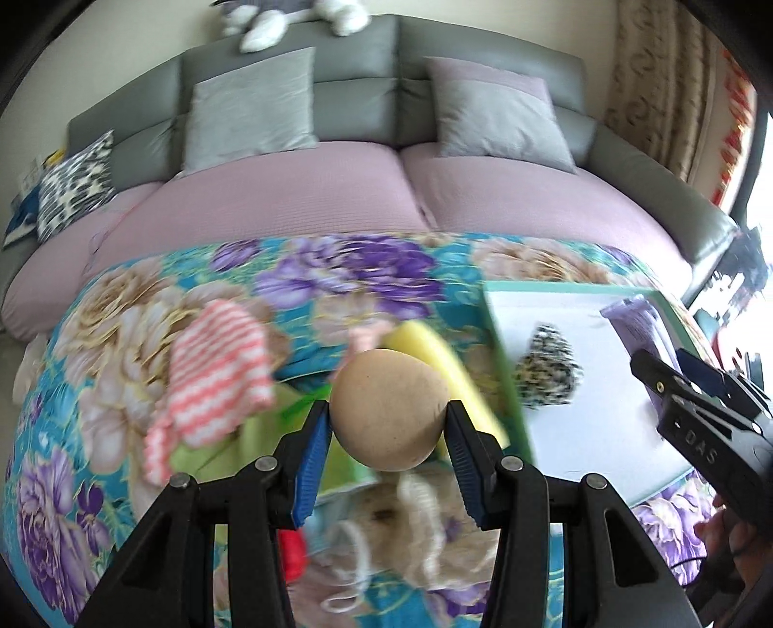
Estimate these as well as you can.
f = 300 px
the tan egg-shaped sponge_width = 2 inches
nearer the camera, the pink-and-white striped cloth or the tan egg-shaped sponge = The tan egg-shaped sponge
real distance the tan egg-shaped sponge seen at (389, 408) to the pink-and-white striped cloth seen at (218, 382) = 6 inches
